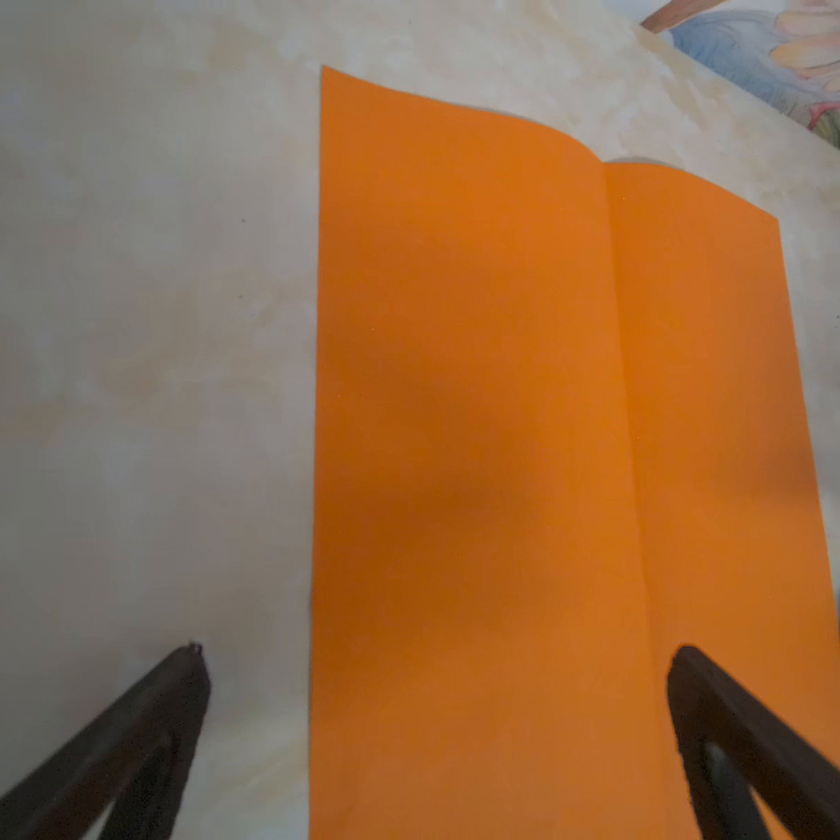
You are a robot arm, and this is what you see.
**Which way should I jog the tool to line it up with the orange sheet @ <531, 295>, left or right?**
Right!

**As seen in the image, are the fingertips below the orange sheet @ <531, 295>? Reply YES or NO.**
YES

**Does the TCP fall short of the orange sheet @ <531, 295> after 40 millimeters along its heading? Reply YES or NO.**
YES

